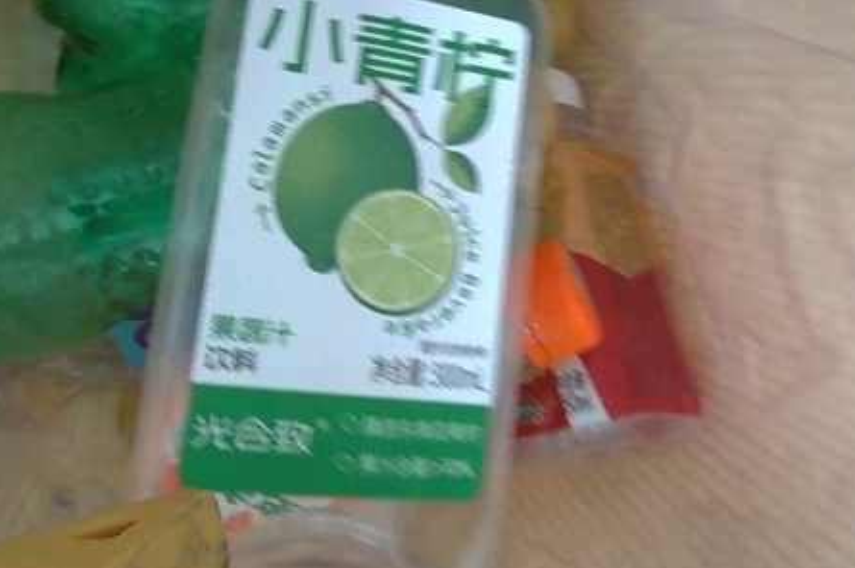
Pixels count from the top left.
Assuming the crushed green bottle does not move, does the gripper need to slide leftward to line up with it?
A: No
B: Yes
B: Yes
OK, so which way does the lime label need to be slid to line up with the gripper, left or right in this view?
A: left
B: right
B: right
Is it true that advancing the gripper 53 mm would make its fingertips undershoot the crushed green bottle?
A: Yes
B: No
A: Yes
